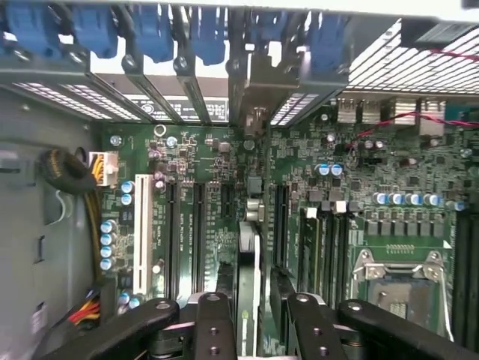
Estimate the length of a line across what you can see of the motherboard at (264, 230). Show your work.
Actual span ≈ 27.1 cm
Edge pixels: (102, 230), (455, 230)
Span in the image = 455 − 102 = 353 px
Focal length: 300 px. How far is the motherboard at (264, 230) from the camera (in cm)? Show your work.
Distance = focal length × actual span ÷ span in the image = 300 × 27.1 ÷ 353 = 23.0 cm
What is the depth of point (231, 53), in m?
0.111
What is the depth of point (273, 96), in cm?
13.2
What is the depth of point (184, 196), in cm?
22.3
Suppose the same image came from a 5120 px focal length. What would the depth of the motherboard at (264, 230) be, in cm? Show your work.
Distance = focal length × actual span ÷ span in the image = 5120 × 27.1 ÷ 353 = 393.1 cm
